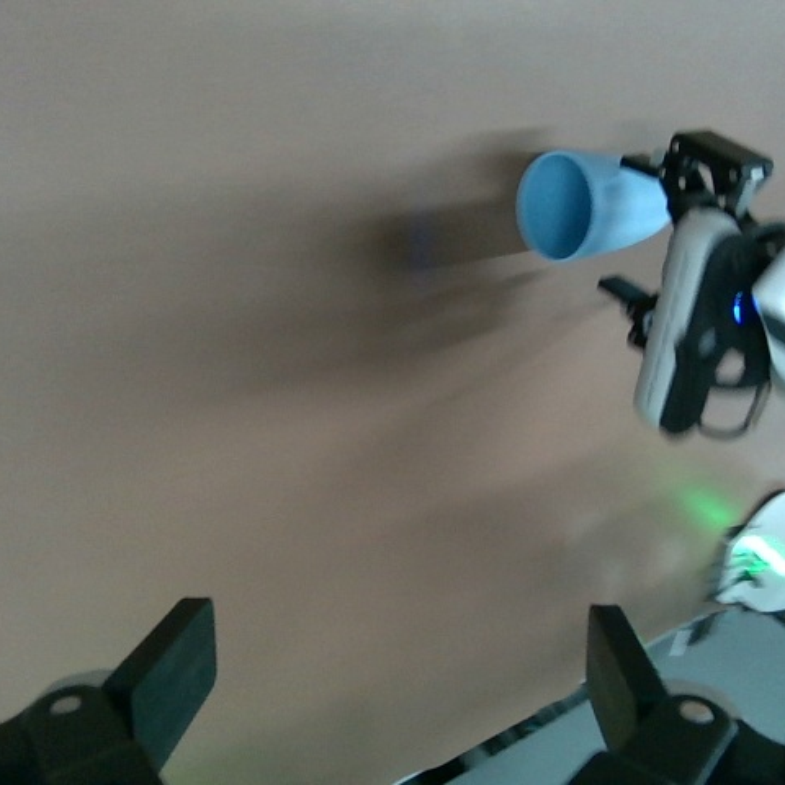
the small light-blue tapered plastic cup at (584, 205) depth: 17 inches.
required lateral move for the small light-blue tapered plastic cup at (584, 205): Right.
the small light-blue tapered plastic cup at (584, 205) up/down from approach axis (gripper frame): Up: 7 inches.
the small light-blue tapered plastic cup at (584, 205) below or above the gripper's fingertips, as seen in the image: Above.
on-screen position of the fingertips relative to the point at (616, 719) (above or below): Above.
